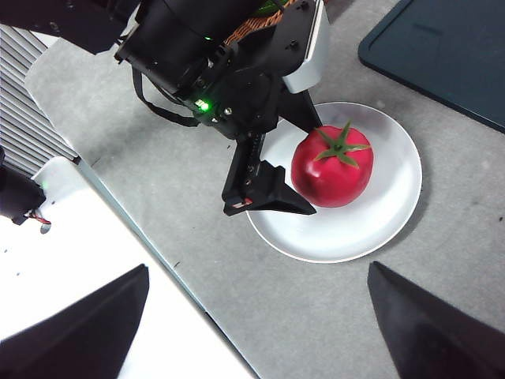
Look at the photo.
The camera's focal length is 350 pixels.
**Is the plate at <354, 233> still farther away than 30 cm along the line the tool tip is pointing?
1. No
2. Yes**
1

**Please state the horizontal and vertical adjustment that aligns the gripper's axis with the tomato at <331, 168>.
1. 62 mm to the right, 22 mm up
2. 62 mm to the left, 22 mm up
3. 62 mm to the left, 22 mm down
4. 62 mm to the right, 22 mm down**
4

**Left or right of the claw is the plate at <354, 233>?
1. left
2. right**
2

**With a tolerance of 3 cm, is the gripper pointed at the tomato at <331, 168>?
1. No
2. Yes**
1

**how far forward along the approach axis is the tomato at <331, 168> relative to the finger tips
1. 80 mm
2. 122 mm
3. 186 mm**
3

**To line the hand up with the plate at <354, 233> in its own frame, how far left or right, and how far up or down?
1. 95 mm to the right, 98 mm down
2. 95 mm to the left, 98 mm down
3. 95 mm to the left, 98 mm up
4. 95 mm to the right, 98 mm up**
1

